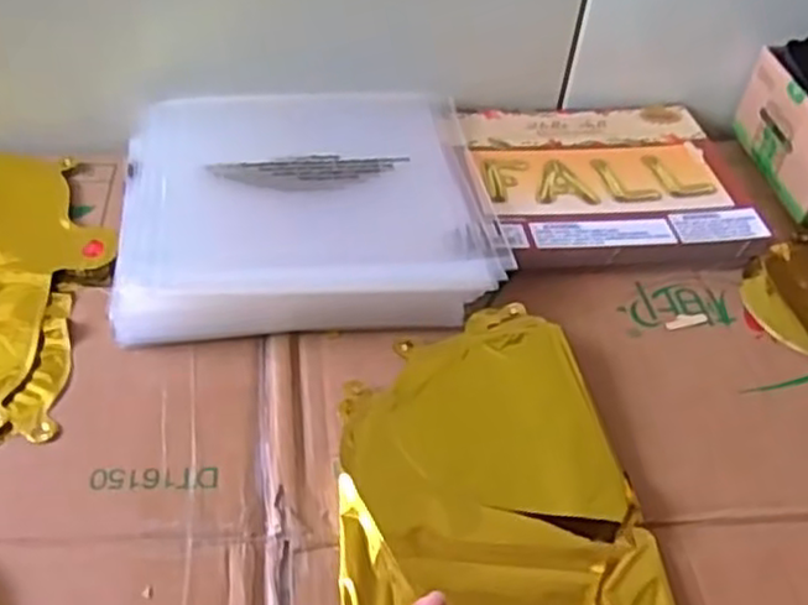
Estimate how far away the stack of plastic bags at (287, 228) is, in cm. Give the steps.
Opposite edges: (111, 285), (513, 260)
Actual size ≈ 26.7 cm
Size in the image = √((513 - 111)² + (285 - 260)²) = 403 px
Focal length ≈ 850 px
Depth = focal length · actual size / size in the image = 850 · 26.7 / 403 = 56.3 cm
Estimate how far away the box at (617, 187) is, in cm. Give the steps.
Opposite edges: (461, 115), (772, 234)
Actual size ≈ 23.5 cm
Size in the image = √((772 - 461)² + (234 - 115)²) = 333 px
Depth = focal length · actual size / size in the image = 850 · 23.5 / 333 = 60.0 cm
